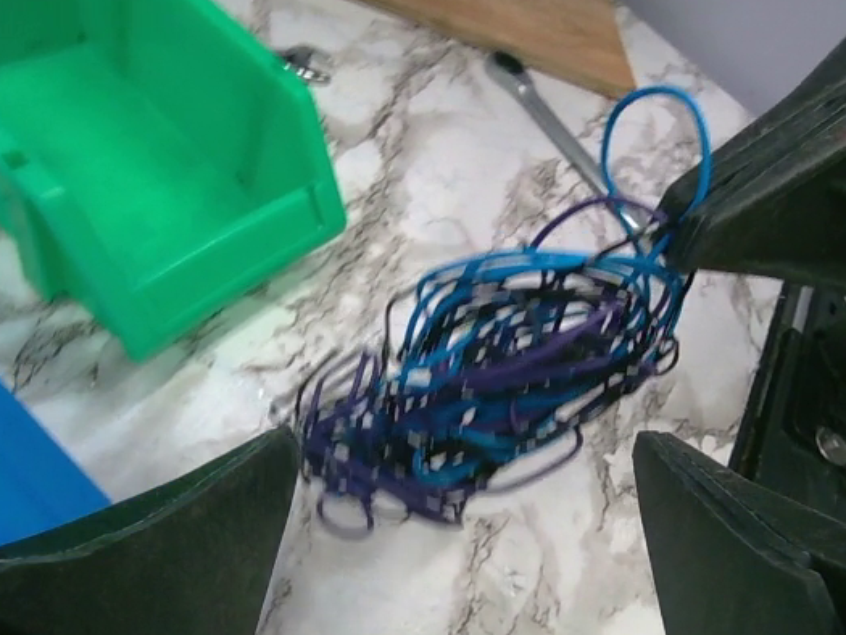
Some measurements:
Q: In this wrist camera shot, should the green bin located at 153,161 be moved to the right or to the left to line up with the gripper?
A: right
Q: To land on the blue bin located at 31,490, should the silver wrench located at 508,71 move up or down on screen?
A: down
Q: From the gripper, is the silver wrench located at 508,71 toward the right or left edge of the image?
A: right
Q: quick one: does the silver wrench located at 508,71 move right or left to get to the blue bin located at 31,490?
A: left
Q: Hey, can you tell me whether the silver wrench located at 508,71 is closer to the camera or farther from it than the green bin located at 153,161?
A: farther
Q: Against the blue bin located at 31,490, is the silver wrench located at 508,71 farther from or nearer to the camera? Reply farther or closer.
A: farther
